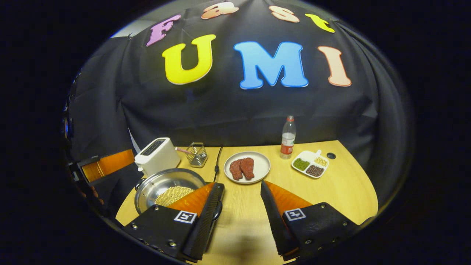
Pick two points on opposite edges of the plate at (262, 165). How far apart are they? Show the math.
Physical size ≈ 20.8 cm
Edge pixels: (223, 167), (270, 167)
Size in the image = 270 − 223 = 47 px
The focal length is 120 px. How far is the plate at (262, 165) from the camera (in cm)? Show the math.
Distance from the camera = focal length × physical size ÷ size in the image = 120 × 20.8 ÷ 47 = 53.1 cm
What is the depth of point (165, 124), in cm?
61.5
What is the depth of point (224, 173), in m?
0.50
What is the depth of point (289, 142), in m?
0.49
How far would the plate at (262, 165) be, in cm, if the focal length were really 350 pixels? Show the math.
Distance from the camera = focal length × physical size ÷ size in the image = 350 × 20.8 ÷ 47 = 154.9 cm
